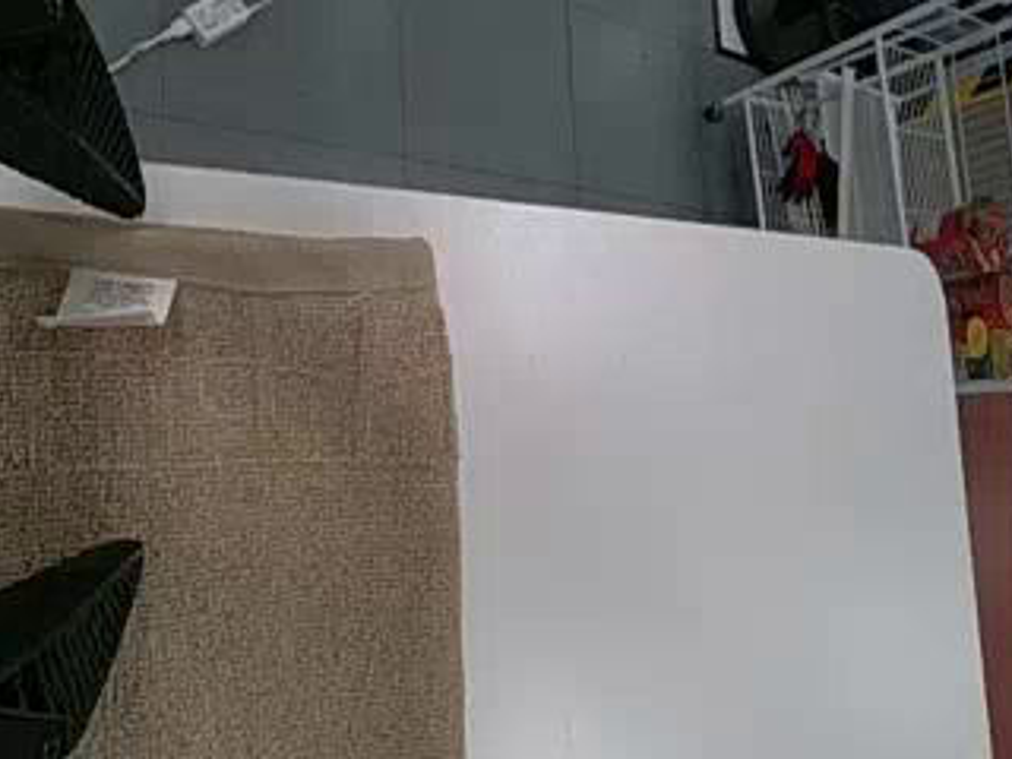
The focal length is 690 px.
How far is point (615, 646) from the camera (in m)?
0.277
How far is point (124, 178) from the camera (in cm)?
17.3
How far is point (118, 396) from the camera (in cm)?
19.5
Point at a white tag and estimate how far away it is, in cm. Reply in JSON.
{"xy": [115, 298], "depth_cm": 19.4}
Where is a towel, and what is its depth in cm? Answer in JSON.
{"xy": [279, 475], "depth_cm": 21.5}
